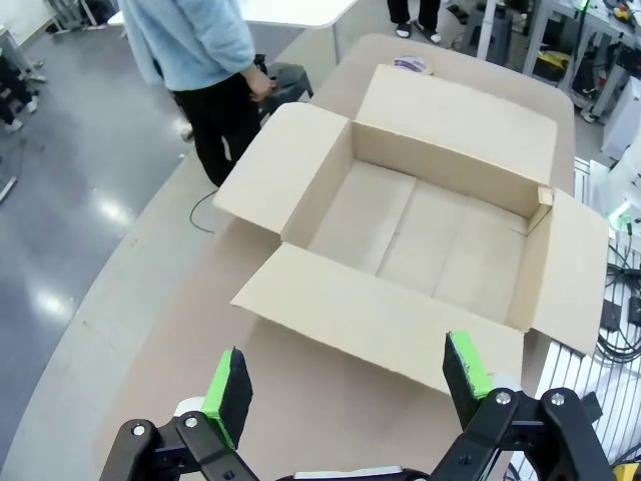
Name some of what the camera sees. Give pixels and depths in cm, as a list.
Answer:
- worktop (170, 341): 54.2 cm

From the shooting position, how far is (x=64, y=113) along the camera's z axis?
7.881 feet

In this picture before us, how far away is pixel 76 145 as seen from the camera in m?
2.156

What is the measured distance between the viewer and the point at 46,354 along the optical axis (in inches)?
57.39

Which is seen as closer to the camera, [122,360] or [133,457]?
[133,457]

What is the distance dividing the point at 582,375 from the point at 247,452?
25.74 inches

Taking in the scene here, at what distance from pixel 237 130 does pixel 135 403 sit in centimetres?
98.9

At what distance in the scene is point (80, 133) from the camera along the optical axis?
7.274ft

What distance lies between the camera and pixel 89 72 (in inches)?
104.90

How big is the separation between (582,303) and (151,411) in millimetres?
662

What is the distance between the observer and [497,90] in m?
0.744

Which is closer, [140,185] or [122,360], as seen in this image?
[122,360]

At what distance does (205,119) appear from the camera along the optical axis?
48.03 inches

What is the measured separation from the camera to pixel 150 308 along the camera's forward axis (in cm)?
152.9

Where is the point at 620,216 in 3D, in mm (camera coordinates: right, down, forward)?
(737, -69, 664)

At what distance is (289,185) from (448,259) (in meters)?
0.276

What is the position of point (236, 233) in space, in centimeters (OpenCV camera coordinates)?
(-14.3, -1.9, 62.1)

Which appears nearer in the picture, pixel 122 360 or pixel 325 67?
pixel 122 360
